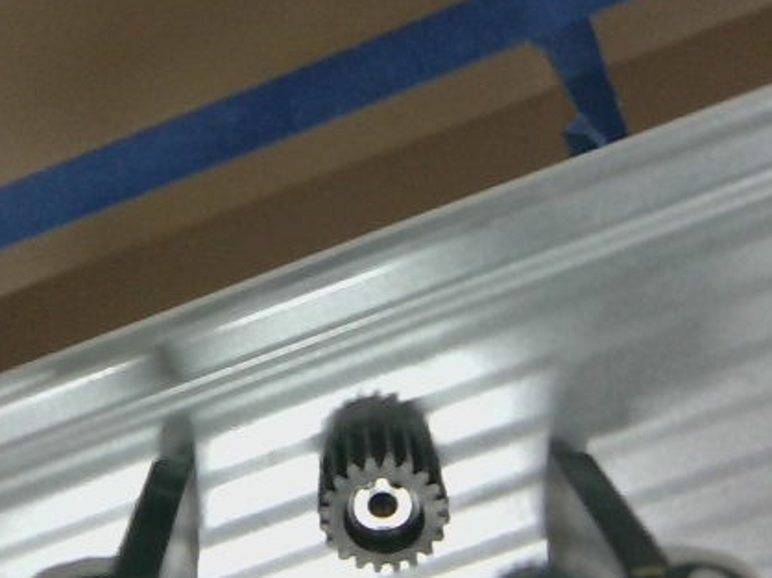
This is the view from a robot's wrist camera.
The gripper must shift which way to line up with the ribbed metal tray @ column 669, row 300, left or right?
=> right
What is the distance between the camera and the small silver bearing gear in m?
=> 0.143 m
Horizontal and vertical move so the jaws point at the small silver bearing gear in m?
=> 0.001 m right and 0.009 m up
